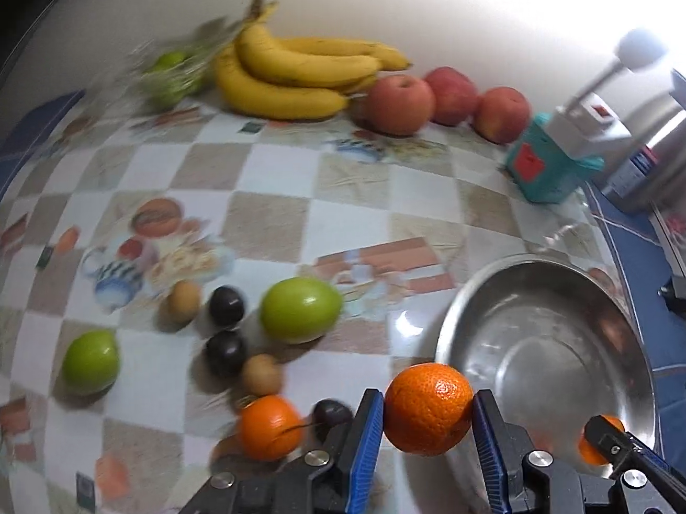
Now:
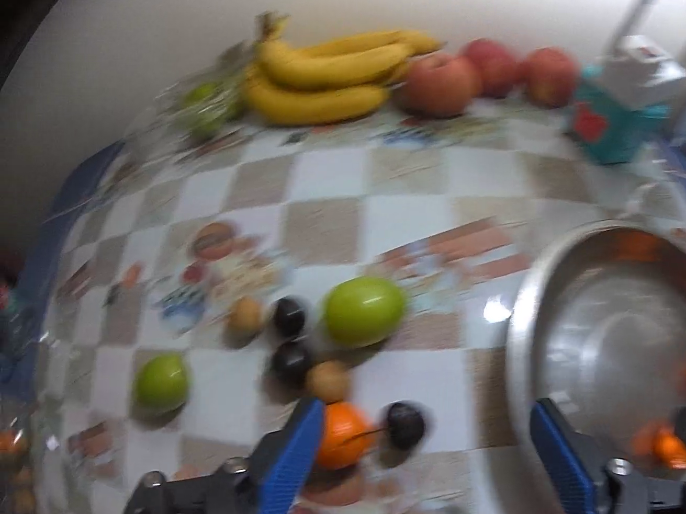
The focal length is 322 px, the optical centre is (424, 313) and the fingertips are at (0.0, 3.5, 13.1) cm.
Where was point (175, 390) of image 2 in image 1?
[106, 369]
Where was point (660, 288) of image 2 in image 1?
[571, 320]
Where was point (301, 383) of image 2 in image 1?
[237, 373]
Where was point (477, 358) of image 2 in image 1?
[398, 366]
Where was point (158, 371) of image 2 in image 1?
[91, 347]
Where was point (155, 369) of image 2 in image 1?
[87, 344]
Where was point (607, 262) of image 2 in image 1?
[526, 291]
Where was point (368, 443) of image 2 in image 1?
[299, 436]
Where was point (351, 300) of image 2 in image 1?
[293, 298]
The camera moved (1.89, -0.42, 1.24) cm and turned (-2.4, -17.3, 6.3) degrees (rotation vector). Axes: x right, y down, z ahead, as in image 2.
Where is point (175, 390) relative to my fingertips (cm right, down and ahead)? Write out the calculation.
Match in image 1: (106, 369)
Lens distortion: too large to triangulate
Estimated depth ≈ 15.5 cm
Right of the camera ≈ -15.8 cm
Down from the camera ≈ 4.9 cm
Offset = (right, down, depth) − fingertips = (-15.8, 4.9, 15.5) − (0.0, 3.5, 13.1) = (-15.8, 1.4, 2.4) cm
Is that point where the fingertips would close? no
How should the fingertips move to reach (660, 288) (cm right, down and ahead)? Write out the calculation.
Match in image 1: (571, 320)
Lens distortion: too large to triangulate
Estimated depth ≈ 21.6 cm
Right of the camera ≈ 19.8 cm
Down from the camera ≈ -2.1 cm
Offset = (right, down, depth) − fingertips = (19.8, -2.1, 21.6) − (0.0, 3.5, 13.1) = (19.8, -5.6, 8.5) cm
Is that point where the fingertips would close? no
